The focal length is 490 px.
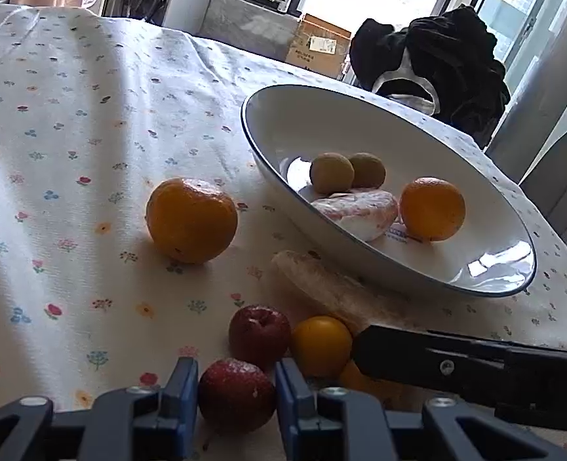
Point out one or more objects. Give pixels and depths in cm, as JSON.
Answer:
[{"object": "big pomelo segment", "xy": [337, 286], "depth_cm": 20.7}, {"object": "white bowl", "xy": [494, 269], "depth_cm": 27.9}, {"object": "mandarin", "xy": [433, 208], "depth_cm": 28.3}, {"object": "dark garment", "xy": [442, 66], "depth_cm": 113.8}]

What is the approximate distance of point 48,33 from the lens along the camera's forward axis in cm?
36.4

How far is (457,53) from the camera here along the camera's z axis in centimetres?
113.0

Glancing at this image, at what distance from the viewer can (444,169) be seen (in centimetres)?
35.7

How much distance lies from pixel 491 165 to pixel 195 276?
1.416 feet

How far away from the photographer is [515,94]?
1.30 metres

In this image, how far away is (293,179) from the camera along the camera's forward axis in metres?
0.29

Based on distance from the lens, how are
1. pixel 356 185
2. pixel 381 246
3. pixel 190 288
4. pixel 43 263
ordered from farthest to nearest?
pixel 356 185
pixel 381 246
pixel 190 288
pixel 43 263

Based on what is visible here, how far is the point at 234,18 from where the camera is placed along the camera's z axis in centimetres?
263.9

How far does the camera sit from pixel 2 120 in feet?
0.78

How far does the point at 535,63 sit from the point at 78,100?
51.37 inches

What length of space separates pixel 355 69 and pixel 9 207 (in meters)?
1.14

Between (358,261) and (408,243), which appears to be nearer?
(358,261)

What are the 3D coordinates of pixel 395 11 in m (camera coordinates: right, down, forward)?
(0.664, -1.260, 2.565)

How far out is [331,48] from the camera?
2323 mm

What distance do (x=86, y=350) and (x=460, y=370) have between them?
4.92 inches

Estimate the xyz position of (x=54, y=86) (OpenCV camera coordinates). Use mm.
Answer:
(-151, -98, 290)

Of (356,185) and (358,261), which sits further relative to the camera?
(356,185)
